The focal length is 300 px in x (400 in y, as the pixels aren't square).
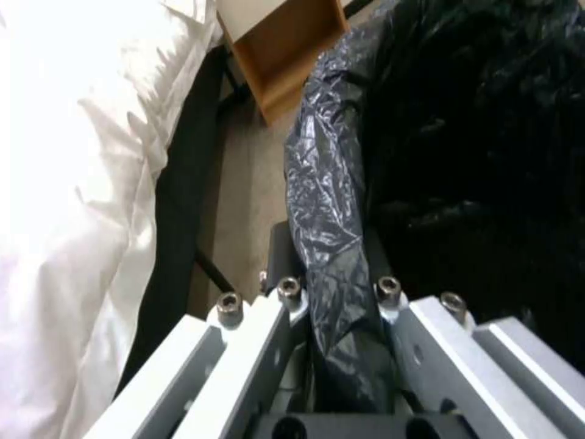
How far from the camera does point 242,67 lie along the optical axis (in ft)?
3.694

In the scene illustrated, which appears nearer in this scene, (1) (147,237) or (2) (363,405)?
(2) (363,405)

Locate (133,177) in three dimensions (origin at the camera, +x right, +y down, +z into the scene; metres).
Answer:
(-0.224, -0.043, 0.422)

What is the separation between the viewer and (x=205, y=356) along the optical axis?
0.266 ft

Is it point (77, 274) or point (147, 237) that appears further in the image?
point (147, 237)

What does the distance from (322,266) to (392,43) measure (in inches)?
3.64

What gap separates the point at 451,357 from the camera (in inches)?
2.66

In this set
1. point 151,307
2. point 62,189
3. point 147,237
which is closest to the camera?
point 62,189

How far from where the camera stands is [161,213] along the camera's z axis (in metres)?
0.562

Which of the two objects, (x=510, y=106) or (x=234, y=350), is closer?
(x=234, y=350)

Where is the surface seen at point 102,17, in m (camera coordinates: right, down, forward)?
(-0.360, -0.285, 0.563)

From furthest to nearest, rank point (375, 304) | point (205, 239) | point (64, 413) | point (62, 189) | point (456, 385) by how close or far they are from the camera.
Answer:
point (205, 239) > point (62, 189) > point (64, 413) > point (375, 304) > point (456, 385)

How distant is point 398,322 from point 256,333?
0.043 metres

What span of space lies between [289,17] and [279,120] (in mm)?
378

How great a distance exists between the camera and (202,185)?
2.498 feet

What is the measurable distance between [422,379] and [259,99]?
1.197 metres

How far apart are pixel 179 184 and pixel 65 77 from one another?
283 millimetres

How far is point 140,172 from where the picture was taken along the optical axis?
0.446 metres

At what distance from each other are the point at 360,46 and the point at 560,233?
16.4 centimetres

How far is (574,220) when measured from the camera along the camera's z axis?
7.10 inches

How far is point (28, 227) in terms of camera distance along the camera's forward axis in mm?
272

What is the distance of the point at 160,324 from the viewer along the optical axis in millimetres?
466

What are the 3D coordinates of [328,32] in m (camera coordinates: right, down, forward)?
(0.161, -0.585, 1.256)
